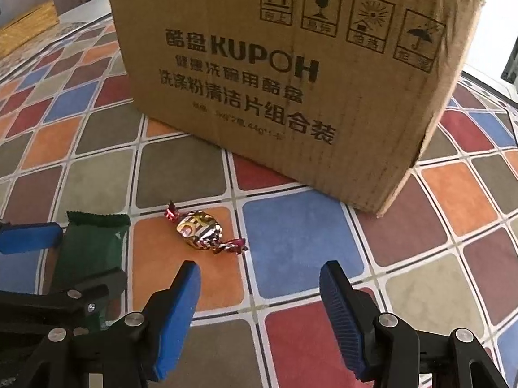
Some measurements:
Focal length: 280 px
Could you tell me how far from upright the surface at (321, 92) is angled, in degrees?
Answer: 1
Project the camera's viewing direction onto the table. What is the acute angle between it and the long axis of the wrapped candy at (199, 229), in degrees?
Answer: 59
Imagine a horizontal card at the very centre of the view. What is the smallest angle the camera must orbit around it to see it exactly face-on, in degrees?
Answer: 37
